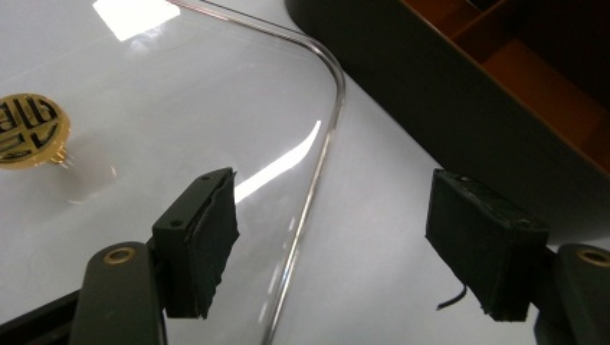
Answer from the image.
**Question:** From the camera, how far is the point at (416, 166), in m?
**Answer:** Looks like 0.18 m.

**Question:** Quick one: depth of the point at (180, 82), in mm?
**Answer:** Looks like 181 mm.

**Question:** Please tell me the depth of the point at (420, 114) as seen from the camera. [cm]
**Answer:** Maybe 17 cm.

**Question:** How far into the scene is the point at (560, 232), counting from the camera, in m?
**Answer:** Depth: 0.15 m.

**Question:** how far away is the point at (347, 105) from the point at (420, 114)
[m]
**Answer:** The distance is about 0.04 m.

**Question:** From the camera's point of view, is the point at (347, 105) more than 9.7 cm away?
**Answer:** yes

